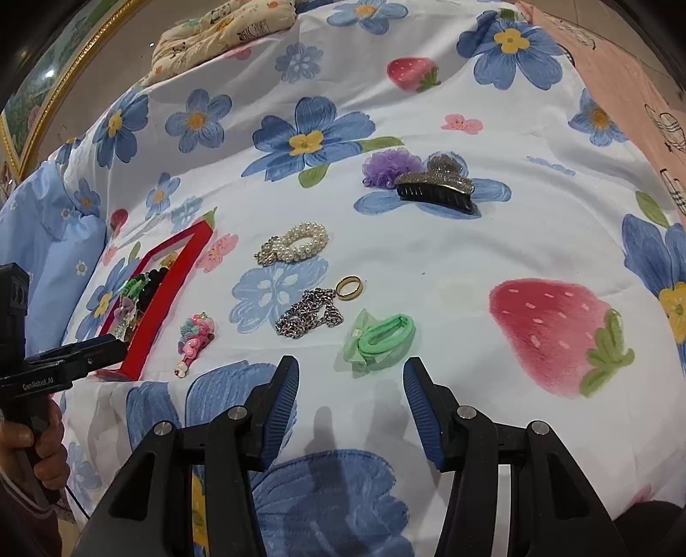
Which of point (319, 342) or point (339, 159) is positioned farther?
point (339, 159)

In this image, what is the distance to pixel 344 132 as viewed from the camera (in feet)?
1.515

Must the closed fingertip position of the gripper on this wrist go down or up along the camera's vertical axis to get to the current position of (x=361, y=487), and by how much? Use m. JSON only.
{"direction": "down", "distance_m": 0.066}

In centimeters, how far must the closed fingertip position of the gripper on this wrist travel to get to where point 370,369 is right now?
3.9

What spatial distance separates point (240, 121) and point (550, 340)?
670 millimetres

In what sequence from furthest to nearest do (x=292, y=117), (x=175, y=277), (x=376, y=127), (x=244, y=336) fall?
(x=292, y=117) > (x=376, y=127) > (x=175, y=277) > (x=244, y=336)

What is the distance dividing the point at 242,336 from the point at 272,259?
3.82 inches

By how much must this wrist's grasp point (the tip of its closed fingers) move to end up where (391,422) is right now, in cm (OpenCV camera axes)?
(2.3, 3.5, 0.4)

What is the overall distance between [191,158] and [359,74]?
44.8 cm

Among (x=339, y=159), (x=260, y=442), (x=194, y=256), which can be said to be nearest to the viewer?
(x=260, y=442)

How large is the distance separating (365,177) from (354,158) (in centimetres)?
8.9

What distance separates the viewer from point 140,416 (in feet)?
0.554

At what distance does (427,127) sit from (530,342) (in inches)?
17.20

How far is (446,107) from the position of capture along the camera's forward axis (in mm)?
410

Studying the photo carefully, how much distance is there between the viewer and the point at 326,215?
0.310 metres

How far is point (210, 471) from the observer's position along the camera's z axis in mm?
50

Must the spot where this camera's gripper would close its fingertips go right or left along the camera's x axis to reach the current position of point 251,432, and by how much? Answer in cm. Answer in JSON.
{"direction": "left", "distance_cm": 3.1}

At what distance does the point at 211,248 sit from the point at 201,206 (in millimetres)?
198

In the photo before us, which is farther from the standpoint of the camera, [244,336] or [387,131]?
[387,131]

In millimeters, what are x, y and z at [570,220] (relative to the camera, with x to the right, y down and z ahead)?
(236, -79, 198)

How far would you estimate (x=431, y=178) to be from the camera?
0.253 m

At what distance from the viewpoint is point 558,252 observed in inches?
7.04

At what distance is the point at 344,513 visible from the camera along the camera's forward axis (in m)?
0.106

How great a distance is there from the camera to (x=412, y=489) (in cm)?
10.7

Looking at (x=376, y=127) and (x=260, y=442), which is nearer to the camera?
(x=260, y=442)

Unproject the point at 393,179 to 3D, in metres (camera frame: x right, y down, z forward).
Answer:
(0.056, -0.144, 0.308)

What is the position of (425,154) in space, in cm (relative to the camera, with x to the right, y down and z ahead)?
(11.5, -21.1, 34.6)
